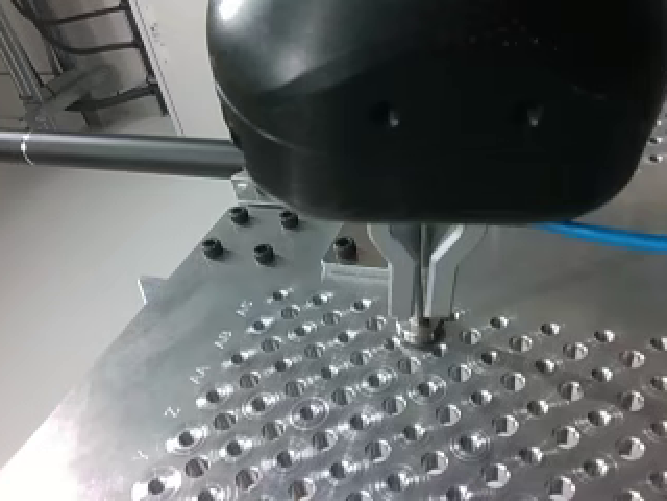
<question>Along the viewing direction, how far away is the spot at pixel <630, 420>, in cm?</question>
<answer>The depth is 20.8 cm.</answer>
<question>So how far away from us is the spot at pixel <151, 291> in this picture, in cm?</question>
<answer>The spot at pixel <151, 291> sits about 33.7 cm away.</answer>
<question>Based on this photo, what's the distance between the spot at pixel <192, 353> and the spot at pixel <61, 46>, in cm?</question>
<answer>They're about 216.6 cm apart.</answer>
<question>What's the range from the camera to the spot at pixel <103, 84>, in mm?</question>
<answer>Around 2276 mm.</answer>
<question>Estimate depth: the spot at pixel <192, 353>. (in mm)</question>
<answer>About 272 mm.</answer>
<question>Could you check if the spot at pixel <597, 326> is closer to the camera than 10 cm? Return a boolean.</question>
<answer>False</answer>
